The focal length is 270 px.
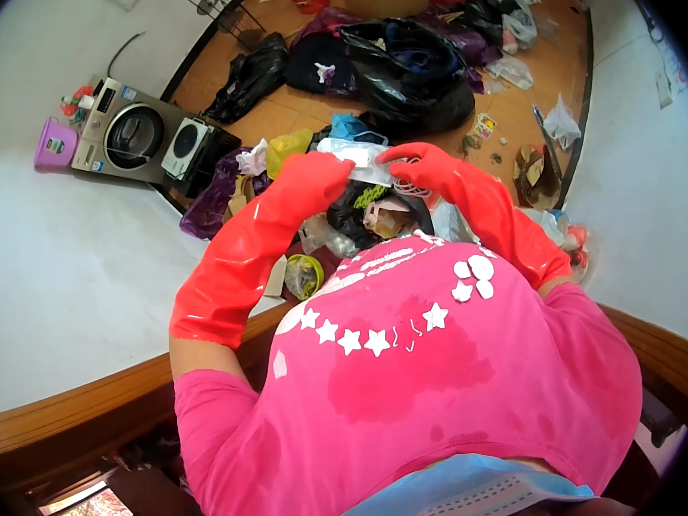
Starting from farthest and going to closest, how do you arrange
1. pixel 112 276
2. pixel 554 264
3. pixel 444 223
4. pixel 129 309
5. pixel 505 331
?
pixel 444 223
pixel 112 276
pixel 129 309
pixel 554 264
pixel 505 331

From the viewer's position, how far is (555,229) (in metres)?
0.689

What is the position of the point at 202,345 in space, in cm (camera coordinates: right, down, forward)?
(-17.2, 10.9, 28.0)

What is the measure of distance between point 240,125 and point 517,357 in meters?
1.960

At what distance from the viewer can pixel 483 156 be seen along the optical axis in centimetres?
124.0

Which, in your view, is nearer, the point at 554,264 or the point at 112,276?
the point at 554,264

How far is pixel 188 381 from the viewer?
0.236m

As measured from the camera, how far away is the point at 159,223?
1.311 meters

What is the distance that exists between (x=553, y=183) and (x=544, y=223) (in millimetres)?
452

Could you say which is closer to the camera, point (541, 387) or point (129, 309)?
point (541, 387)

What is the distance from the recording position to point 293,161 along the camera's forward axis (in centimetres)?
37.0

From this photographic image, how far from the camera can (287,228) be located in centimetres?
36.7

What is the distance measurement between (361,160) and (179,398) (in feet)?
1.423

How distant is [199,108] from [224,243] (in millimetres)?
1955

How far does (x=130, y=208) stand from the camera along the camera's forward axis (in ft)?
4.103

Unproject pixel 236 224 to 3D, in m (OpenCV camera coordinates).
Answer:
(-0.150, -0.047, 0.350)

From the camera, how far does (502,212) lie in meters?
0.341

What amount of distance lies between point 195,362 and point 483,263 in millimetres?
332

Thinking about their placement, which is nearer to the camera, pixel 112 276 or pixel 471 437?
pixel 471 437

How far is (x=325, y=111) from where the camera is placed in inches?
57.43

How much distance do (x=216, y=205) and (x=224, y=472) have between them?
178.7cm

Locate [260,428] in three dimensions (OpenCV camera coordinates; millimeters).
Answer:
(-72, 155, 195)

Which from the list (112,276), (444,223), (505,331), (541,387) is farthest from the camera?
(444,223)
